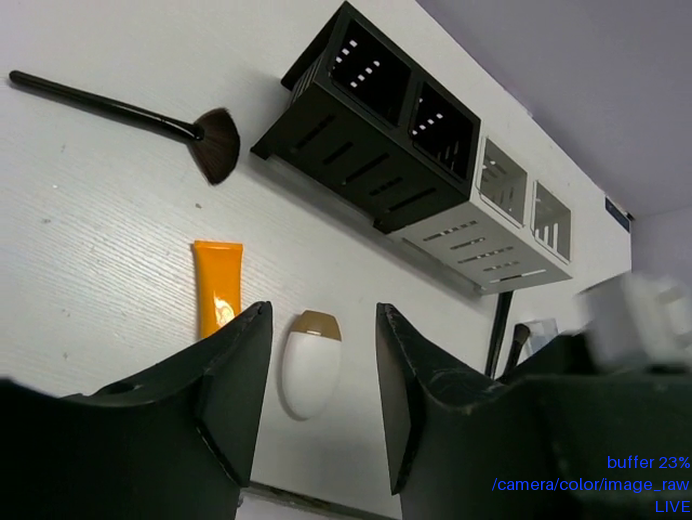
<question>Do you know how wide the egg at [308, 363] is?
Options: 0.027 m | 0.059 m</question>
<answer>0.059 m</answer>
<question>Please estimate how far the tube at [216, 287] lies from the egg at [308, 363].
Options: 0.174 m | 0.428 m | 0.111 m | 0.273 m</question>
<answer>0.111 m</answer>
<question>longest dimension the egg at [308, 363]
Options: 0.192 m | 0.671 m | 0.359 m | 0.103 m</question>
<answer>0.103 m</answer>
